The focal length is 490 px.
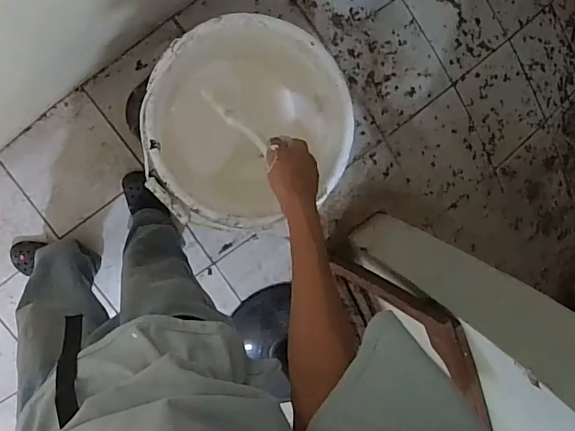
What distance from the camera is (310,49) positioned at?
65.3 cm

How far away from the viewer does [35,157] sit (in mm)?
1163

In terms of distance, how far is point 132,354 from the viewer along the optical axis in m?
0.45

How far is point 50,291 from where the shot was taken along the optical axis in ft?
2.89

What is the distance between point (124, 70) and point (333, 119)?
71.5 centimetres

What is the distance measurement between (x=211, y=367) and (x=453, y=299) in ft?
1.99

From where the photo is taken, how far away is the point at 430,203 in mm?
1494

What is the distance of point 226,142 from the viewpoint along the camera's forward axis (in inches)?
30.76

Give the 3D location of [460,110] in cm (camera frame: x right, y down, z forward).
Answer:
(56.1, -31.9, 145.0)

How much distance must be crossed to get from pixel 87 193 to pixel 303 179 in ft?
2.73

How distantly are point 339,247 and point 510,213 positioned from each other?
0.64 metres

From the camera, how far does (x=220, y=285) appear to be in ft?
4.45

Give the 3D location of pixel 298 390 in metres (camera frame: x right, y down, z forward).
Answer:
(0.017, 0.158, 0.436)

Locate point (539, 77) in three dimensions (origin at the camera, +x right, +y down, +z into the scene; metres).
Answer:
(0.881, -0.444, 1.446)

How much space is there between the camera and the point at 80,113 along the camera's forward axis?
117.1 cm

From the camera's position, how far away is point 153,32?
46.45 inches
